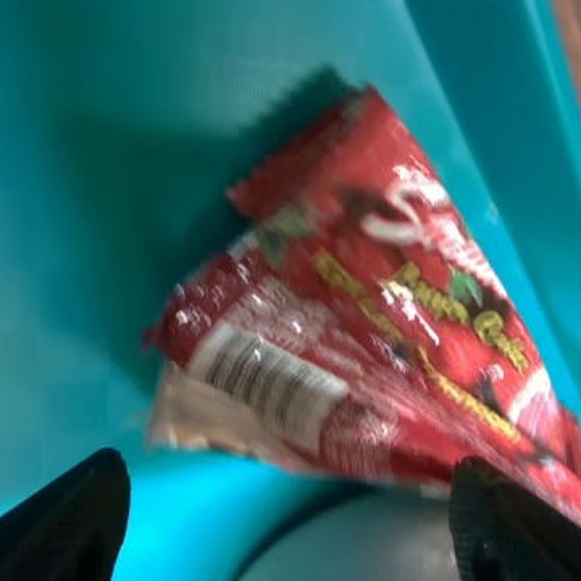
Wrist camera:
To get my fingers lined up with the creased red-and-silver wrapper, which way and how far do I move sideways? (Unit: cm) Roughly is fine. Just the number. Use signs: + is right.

+1

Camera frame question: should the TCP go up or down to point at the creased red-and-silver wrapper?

up

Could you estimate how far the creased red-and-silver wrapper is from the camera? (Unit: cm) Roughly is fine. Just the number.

9

